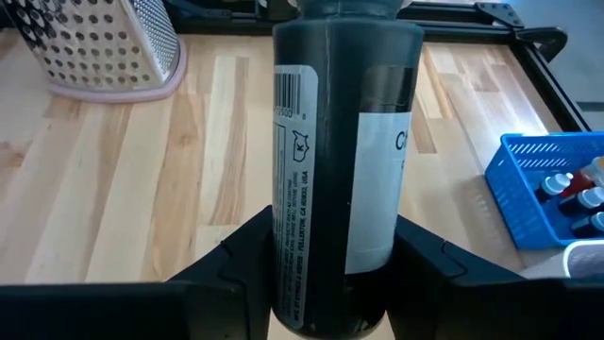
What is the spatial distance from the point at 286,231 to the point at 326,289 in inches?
0.67

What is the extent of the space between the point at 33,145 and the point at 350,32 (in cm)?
38.4

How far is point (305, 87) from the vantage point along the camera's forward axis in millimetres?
63

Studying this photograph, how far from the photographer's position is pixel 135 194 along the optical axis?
298mm

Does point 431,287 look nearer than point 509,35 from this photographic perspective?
Yes

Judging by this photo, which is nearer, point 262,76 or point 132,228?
point 132,228

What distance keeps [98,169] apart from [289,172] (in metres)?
0.310

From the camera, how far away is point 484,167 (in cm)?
35.2

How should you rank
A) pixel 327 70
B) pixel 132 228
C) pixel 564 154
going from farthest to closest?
pixel 564 154 → pixel 132 228 → pixel 327 70

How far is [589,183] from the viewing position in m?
0.305

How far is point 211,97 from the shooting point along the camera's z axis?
1.213 feet

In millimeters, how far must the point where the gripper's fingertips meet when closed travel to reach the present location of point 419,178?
257

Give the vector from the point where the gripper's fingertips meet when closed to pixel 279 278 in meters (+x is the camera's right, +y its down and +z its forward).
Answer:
(-0.016, 0.011, -0.027)

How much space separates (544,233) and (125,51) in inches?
16.83

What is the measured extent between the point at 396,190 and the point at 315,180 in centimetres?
2.0

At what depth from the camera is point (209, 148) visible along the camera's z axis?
0.333 meters

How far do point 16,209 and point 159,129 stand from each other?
0.145 meters

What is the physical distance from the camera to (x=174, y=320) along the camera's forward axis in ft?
0.120

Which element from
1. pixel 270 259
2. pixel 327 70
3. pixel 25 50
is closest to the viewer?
pixel 327 70

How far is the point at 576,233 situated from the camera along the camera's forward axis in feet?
1.030

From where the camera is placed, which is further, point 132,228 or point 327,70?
point 132,228

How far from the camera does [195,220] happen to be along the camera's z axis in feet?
0.951

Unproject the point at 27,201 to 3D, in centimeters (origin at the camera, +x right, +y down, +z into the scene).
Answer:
(-25.3, 3.1, 28.4)

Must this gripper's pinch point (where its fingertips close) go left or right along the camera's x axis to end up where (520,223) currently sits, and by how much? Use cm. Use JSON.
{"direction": "right", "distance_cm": 19.8}

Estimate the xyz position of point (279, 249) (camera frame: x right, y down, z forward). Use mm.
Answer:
(-5, 21, 80)

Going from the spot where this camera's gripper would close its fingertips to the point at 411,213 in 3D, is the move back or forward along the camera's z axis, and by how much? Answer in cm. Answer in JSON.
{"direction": "forward", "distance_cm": 20.4}

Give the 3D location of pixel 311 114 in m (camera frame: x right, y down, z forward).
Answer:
(0.002, -0.011, 0.064)
